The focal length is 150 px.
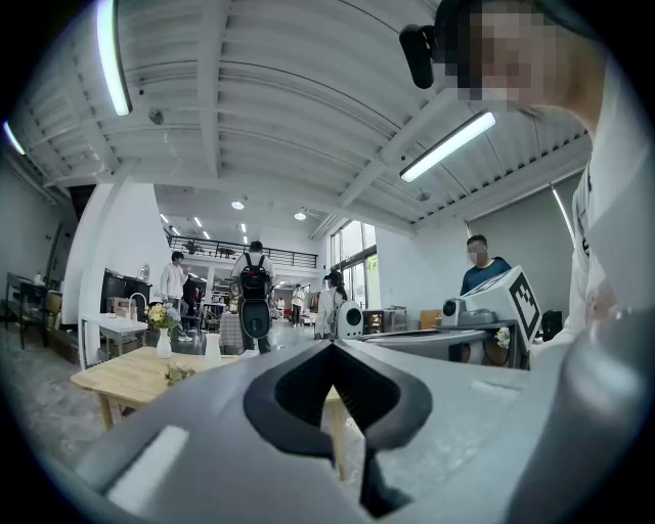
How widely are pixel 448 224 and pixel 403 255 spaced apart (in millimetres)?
1211

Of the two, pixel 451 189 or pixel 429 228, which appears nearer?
pixel 451 189

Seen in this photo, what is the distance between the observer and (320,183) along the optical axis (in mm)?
2136

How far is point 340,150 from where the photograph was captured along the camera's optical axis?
1.59 metres

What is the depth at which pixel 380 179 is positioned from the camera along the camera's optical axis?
6.506 ft

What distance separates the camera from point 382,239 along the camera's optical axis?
4.08 meters

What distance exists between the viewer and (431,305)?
2.67 m

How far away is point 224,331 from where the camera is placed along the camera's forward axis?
2065 mm

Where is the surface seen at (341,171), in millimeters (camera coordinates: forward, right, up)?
(1900, 170, 1239)

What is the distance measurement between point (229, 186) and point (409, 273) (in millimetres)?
3697

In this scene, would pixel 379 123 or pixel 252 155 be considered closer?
pixel 379 123

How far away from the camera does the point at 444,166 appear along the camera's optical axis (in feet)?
5.19

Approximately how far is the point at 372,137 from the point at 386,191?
3.303ft

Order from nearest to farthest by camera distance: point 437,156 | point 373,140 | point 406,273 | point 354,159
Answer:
point 437,156, point 373,140, point 354,159, point 406,273

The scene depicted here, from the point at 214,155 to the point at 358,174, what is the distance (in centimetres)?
182.8

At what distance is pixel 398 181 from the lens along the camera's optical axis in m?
2.01

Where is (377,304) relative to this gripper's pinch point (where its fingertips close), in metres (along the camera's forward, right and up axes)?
(4.257, 1.420, -1.169)

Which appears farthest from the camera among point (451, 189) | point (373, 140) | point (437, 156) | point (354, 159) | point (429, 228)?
point (429, 228)

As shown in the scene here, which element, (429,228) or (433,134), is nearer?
(433,134)

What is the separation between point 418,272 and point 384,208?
1.56 m

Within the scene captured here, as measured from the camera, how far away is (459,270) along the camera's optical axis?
227.9cm

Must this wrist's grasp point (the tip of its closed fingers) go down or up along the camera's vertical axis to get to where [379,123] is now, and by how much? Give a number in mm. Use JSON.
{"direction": "up", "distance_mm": 1475}

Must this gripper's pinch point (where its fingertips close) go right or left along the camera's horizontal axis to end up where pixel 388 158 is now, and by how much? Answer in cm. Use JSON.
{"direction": "right", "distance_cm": 67.3}

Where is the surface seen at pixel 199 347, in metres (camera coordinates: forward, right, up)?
(2.029, -2.264, -1.477)

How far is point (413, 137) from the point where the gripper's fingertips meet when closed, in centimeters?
194.2

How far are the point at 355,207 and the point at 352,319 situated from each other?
178.5 cm

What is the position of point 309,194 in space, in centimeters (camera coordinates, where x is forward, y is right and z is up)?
(215.6, -28.1, 100.6)
